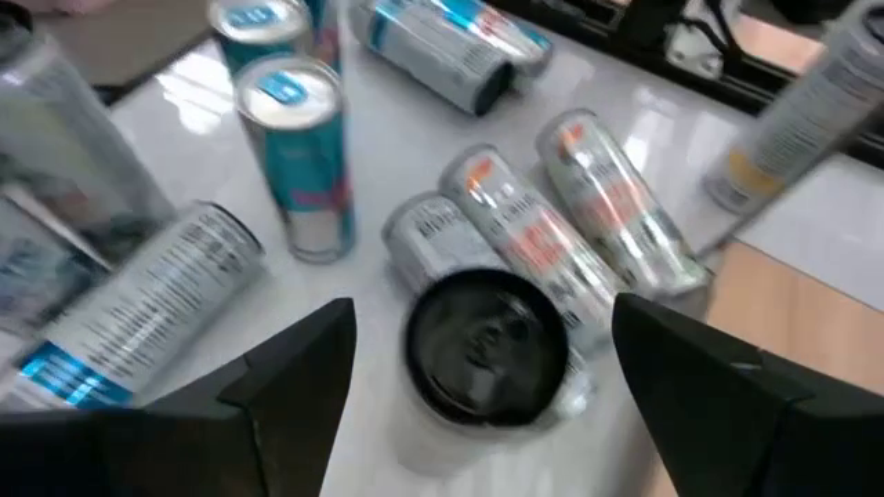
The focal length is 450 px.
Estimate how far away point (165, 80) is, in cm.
40.1
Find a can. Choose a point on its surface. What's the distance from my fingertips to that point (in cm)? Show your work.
Where the fingertips would meet: pixel (484, 323), depth: about 10.9 cm
Can: pixel (821, 111), depth: about 30.1 cm
Ahead = object depth - fingertip depth = 30.1 - 10.9 = 19.2 cm
Right of the fingertips: about 24.7 cm
Down from the fingertips: about -11.1 cm
Straight-line distance = sqrt(ahead^2 + right^2 + down^2) = sqrt(19.2^2 + 24.7^2 + (-11.1)^2) = 33.2 cm
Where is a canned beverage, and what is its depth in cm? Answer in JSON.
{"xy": [290, 97], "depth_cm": 21.9}
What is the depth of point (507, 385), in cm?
13.7
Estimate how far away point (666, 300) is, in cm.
29.6
